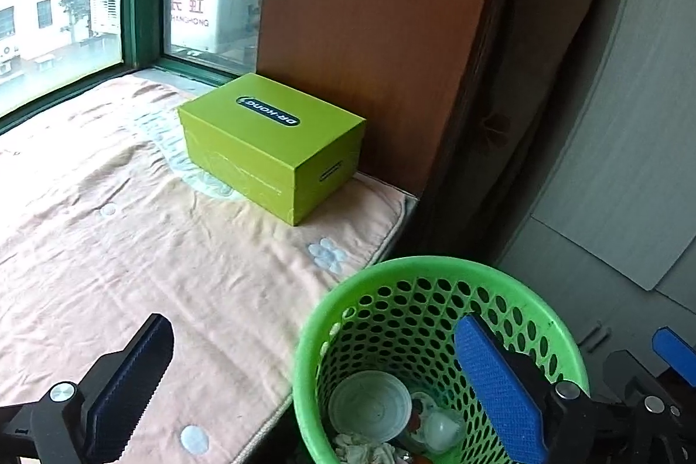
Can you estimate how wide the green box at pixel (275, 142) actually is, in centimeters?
Approx. 15.6cm

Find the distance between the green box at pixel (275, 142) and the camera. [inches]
Approx. 15.4in

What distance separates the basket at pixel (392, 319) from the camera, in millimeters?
Approx. 382mm

